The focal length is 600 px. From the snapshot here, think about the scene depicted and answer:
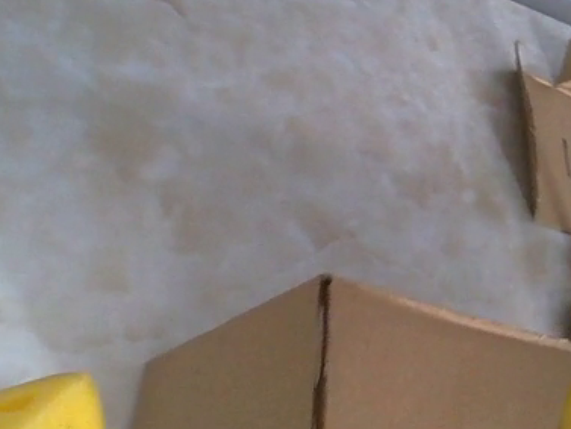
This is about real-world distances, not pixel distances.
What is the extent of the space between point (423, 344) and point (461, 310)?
9.38 inches

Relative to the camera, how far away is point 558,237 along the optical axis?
49.1cm

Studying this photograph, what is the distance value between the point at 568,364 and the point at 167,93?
24.5 cm

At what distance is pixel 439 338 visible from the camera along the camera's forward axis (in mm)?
189

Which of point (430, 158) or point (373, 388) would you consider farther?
point (430, 158)

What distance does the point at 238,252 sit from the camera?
0.334 meters

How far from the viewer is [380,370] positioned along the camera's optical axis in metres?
0.172

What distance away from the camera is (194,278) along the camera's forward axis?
317mm

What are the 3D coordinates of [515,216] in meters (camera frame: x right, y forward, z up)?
(0.186, 0.469, -0.001)

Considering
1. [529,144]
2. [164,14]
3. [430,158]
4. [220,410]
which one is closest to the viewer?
[220,410]

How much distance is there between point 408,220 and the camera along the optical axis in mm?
406

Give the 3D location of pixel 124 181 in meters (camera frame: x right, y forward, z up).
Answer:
(-0.082, 0.312, 0.017)

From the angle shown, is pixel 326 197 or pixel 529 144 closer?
pixel 326 197

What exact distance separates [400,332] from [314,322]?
0.097 feet

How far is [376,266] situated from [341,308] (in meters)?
0.214

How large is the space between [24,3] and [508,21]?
427 millimetres

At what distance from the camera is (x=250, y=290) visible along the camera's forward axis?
33.1 centimetres

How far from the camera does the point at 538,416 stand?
0.662 ft

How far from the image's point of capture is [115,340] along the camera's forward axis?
288 mm

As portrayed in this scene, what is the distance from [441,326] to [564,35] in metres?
0.521

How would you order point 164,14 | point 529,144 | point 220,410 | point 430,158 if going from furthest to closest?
point 529,144
point 430,158
point 164,14
point 220,410

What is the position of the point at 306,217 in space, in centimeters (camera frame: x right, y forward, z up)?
(1.3, 36.4, -0.2)
